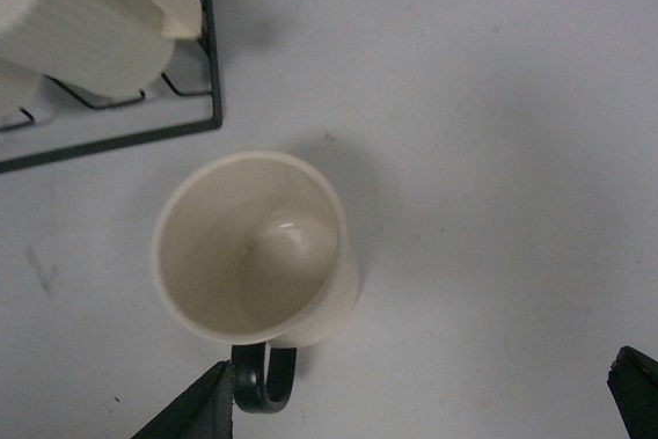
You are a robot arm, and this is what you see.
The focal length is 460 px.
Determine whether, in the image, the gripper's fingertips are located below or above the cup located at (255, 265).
below

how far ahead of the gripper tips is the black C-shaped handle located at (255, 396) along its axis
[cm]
7.8

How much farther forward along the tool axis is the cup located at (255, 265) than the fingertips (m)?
0.179

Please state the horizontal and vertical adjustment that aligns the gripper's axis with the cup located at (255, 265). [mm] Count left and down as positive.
+79, +82

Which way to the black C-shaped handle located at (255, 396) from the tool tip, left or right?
left

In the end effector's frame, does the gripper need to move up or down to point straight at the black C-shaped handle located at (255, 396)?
down

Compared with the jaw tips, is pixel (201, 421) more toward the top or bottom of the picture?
bottom

